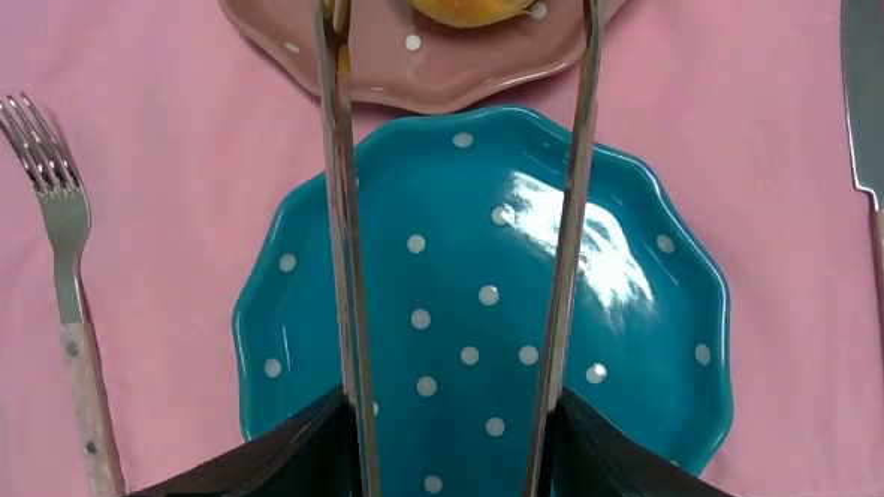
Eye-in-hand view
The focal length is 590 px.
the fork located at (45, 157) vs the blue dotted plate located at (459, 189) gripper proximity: the blue dotted plate
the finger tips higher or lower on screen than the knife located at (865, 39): lower
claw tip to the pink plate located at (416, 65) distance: 0.15 m
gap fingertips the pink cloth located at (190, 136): 0.19 m
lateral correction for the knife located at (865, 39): right
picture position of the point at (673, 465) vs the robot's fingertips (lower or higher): lower
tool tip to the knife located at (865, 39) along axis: 0.14 m
